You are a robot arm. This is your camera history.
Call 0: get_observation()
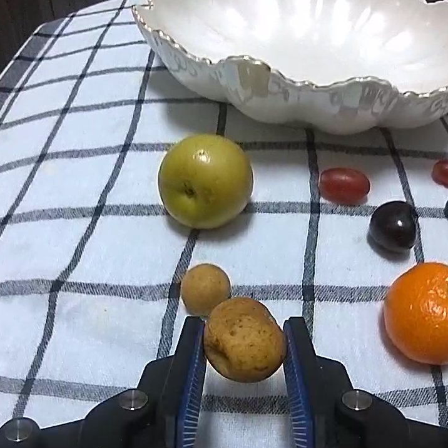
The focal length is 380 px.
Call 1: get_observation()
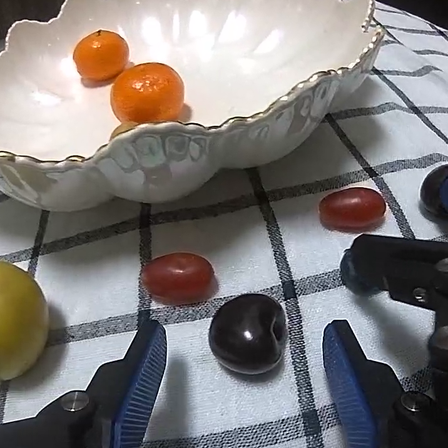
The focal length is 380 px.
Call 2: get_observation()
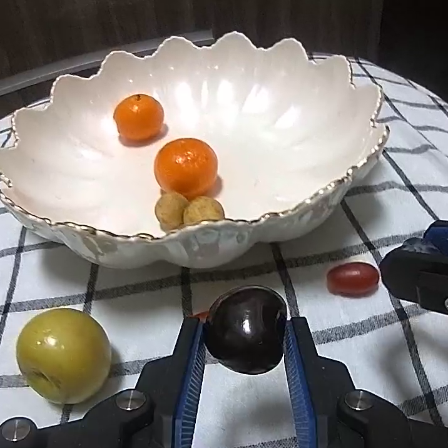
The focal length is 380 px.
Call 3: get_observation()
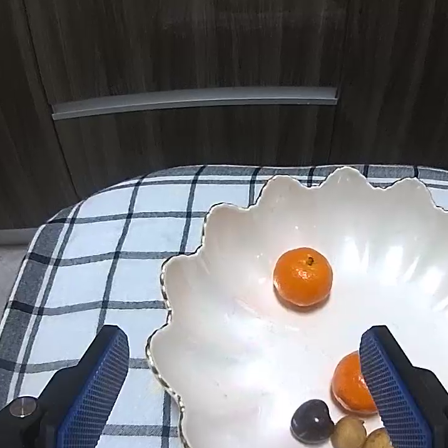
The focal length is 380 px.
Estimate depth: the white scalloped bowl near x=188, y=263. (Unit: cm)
26.5
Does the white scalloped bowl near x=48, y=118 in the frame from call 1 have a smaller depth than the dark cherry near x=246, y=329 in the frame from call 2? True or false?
False
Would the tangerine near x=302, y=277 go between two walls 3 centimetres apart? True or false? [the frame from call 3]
False
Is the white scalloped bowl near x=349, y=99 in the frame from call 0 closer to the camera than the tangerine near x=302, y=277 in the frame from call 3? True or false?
True
